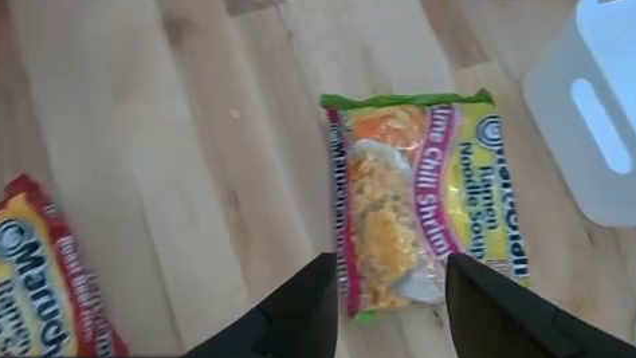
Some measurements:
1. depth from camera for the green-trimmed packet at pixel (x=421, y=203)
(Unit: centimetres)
Its depth is about 24.5 centimetres.
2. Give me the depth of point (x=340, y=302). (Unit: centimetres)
25.8 centimetres.
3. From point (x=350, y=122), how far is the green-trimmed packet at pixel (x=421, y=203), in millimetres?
roughly 63 millimetres
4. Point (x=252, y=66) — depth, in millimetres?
Roughly 296 millimetres from the viewpoint.
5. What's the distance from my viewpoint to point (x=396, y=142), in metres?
The depth is 0.255 metres.
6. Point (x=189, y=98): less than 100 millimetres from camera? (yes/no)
no
